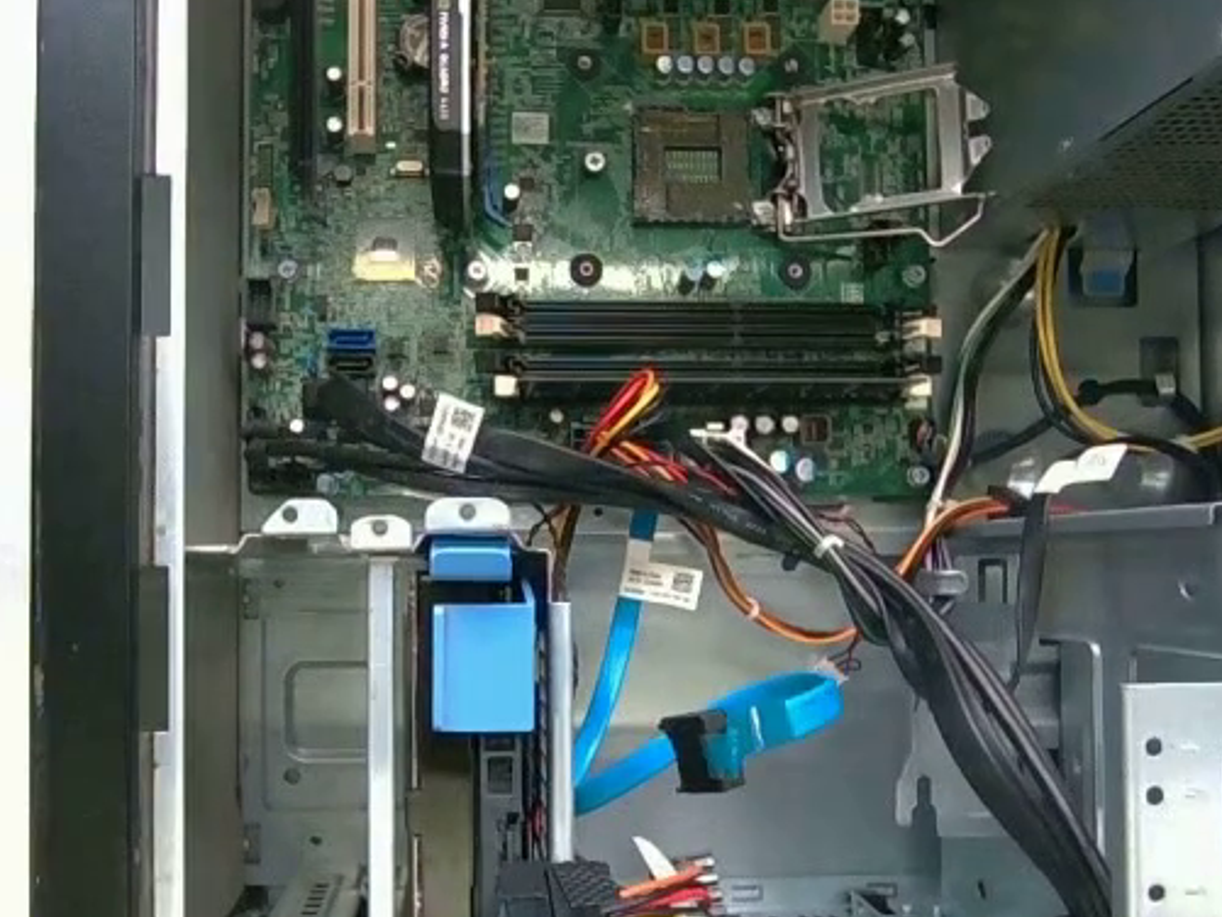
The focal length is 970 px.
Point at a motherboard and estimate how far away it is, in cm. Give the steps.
Location: (528, 147)
Edges: (247, 218), (911, 218)
Span in pixels = 911 − 247 = 664 px
Real span ≈ 23.1 cm
Distance = focal length × real span / span in pixels = 970 × 23.1 / 664 = 33.7 cm
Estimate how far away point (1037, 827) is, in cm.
22.8
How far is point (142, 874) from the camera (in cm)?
18.2
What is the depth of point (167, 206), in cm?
18.7
